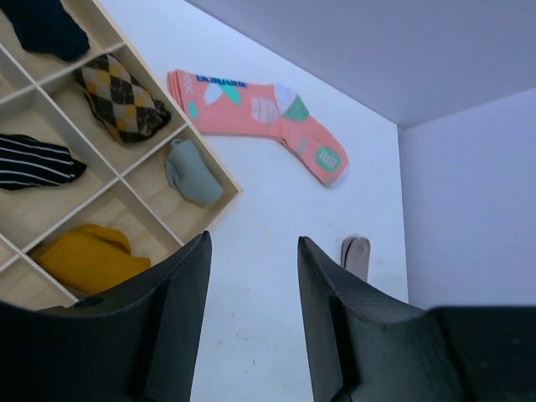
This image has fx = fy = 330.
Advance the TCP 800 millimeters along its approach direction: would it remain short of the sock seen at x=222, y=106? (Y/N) N.
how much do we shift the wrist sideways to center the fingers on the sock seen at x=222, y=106 63 millimeters to the left.
